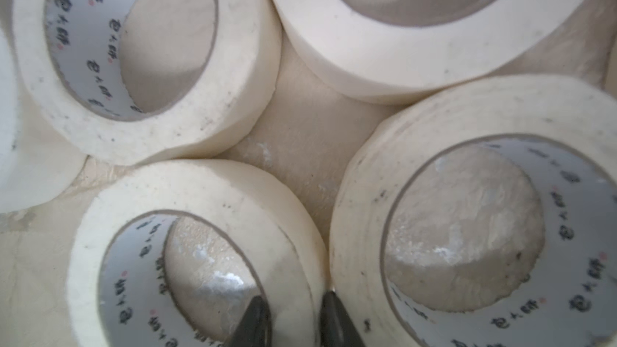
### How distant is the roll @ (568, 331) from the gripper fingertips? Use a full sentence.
The straight-line distance between the gripper tips and the roll @ (568, 331) is 9.8 centimetres.

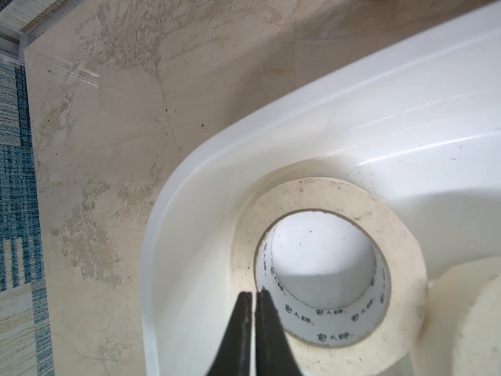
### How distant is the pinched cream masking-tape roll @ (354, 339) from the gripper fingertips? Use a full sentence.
The straight-line distance between the gripper tips and the pinched cream masking-tape roll @ (354, 339) is 7.4 centimetres.

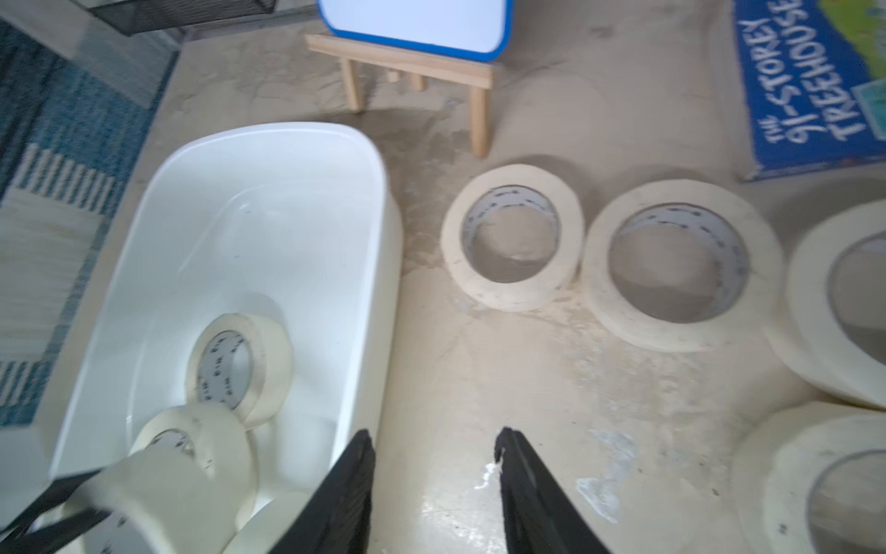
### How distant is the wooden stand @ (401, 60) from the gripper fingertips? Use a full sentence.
The straight-line distance between the gripper tips and the wooden stand is 29.2 centimetres.

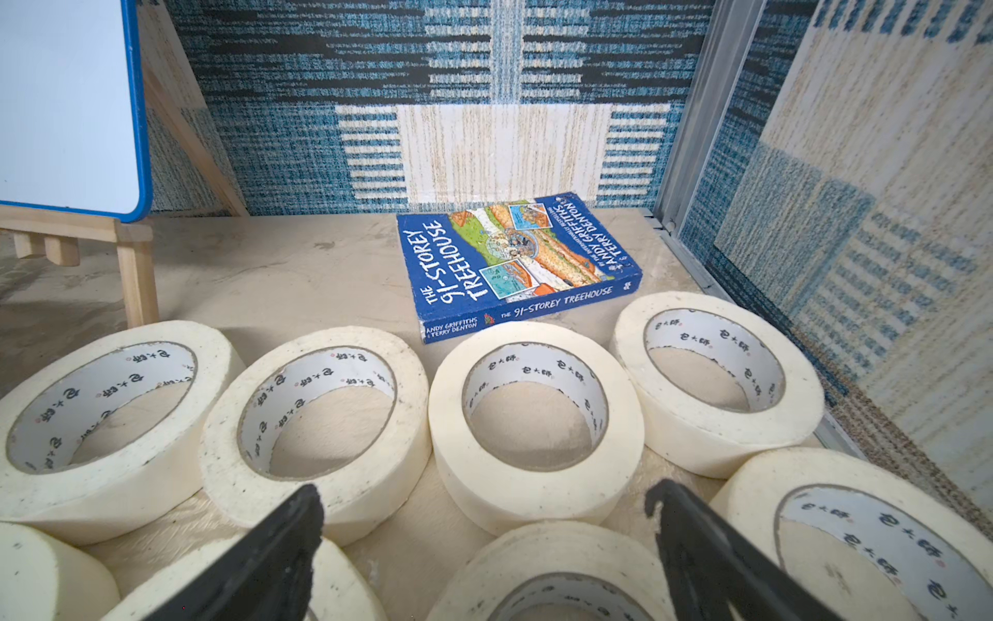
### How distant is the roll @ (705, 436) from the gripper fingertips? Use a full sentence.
The straight-line distance between the gripper tips and the roll @ (705, 436) is 14.3 centimetres.

